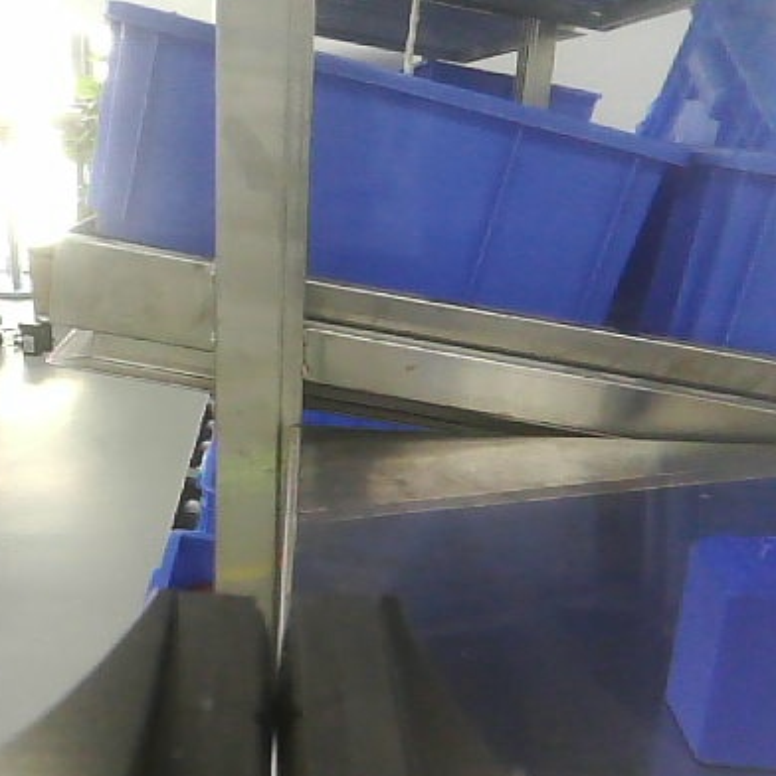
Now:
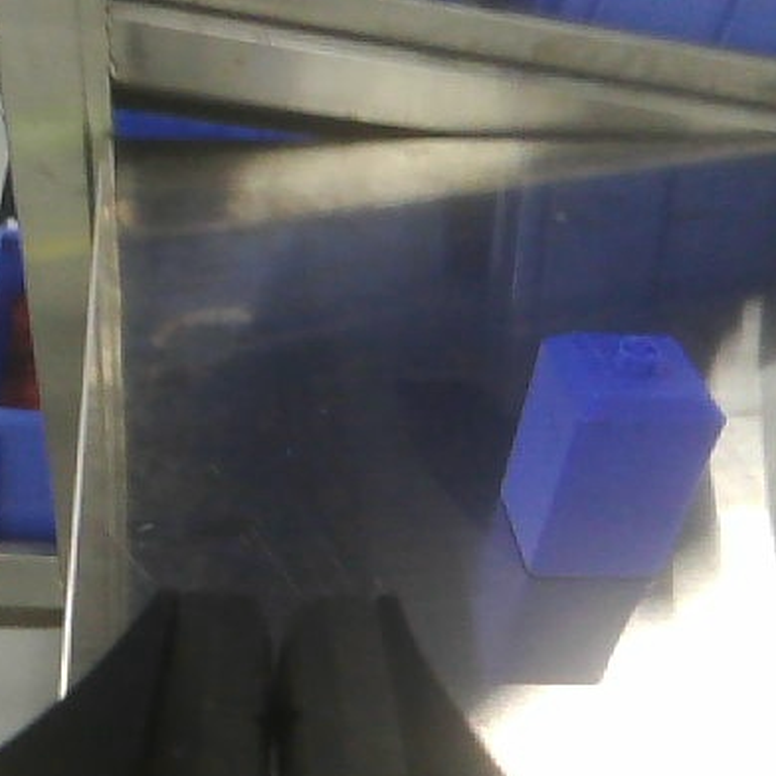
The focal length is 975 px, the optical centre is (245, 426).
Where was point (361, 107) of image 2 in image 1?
[514, 408]
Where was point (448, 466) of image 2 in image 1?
[613, 673]
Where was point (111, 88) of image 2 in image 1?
[303, 387]
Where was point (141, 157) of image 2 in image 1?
[322, 440]
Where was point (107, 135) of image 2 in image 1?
[296, 424]
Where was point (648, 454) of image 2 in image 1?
out of view
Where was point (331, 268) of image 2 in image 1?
[493, 523]
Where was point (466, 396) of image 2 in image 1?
[626, 623]
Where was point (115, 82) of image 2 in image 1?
[307, 382]
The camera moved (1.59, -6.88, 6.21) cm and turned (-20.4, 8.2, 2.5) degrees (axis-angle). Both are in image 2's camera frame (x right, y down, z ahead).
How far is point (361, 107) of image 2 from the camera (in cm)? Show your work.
In image 1: (514, 408)
Lens distortion: small
With the camera's turn undone = (514, 408) rotated by (20.4, -8.2, -2.5) degrees = (373, 39)
Parallax in y = 39 - 107 = -68 px
Pixels from centre = 39 - 426 = -387 px
Depth = (focal length · move down - pixels from centre · move ahead) / parallax = (975 · (-6.88) - (-387) · 6.21) / (-68) = (-6708 - (-2403.27)) / (-68) = -4304.73 / (-68) = 63.3 cm
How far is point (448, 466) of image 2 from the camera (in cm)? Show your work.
In image 1: (613, 673)
Lens distortion: small
With the camera's turn undone = (613, 673) rotated by (20.4, -8.2, -2.5) degrees = (456, 305)
Parallax in y = 305 - 466 = -161 px
Pixels from centre = 305 - 426 = -121 px
Depth = (focal length · move down - pixels from centre · move ahead) / parallax = (975 · (-6.88) - (-121) · 6.21) / (-161) = (-6708 - (-751.41)) / (-161) = -5956.59 / (-161) = 37.0 cm
